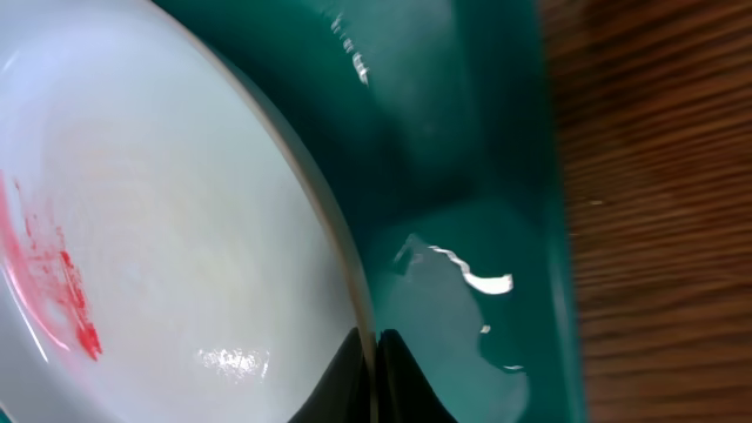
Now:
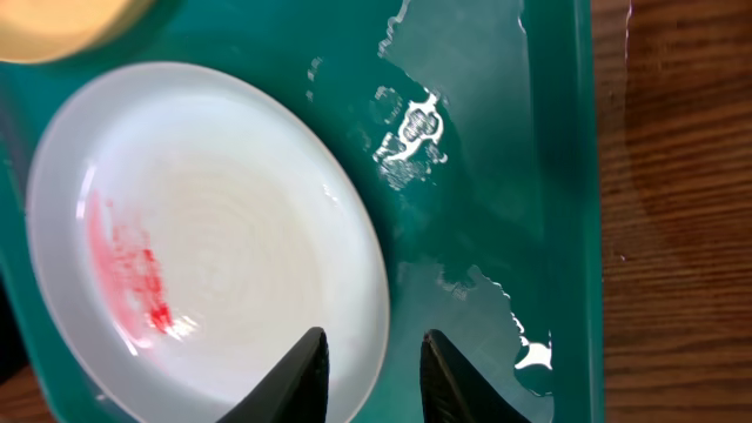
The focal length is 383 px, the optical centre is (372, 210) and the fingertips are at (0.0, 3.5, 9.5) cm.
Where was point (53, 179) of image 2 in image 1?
out of view
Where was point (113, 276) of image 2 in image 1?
[31, 280]
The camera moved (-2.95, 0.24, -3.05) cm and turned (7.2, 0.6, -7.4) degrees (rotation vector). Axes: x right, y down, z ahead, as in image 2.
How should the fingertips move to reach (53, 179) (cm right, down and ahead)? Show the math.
In image 1: out of view, so can't triangulate
Estimated depth ≈ 18.8 cm
Right of the camera ≈ -15.9 cm
Down from the camera ≈ -1.5 cm
From the fingertips = (right, down, depth) - fingertips = (-15.9, -1.5, 18.8) - (0.0, 3.5, 9.5) = (-15.9, -5.0, 9.3) cm
Would closing now pinch that exact spot? no
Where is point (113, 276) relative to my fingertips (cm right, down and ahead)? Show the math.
In image 1: (31, 280)
Lens distortion: small
Corrected for the turn = (31, 280) rotated by (-7.2, -0.6, 7.4) degrees = (6, 285)
Shift in x = 6 - 113 = -107 px
Pixels from centre = 6 - 372 = -366 px
Depth = (focal length · move right - pixels from centre · move ahead) / shift = (383 · (-2.95) - (-366) · (-3.05)) / (-107) = (-1129.85 - 1116.3) / (-107) = -2246.15 / (-107) = 21.0 cm
Right of the camera ≈ -14.4 cm
Down from the camera ≈ 3.7 cm
From the fingertips = (right, down, depth) - fingertips = (-14.4, 3.7, 21.0) - (0.0, 3.5, 9.5) = (-14.4, 0.2, 11.5) cm
Would closing now pinch that exact spot? no
